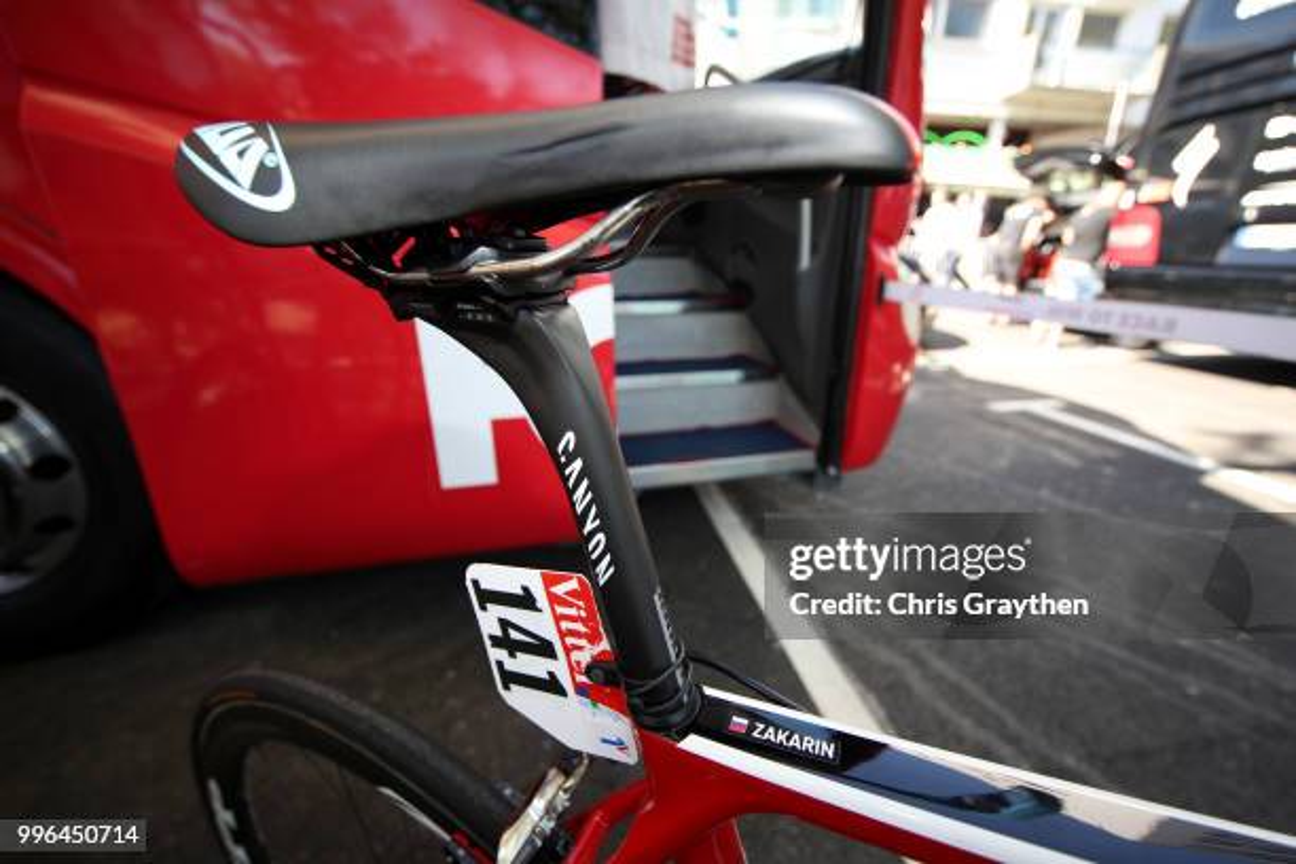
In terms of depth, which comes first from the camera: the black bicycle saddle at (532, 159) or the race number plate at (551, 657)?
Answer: the black bicycle saddle
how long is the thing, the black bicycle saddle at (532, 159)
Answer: ~9.6 inches
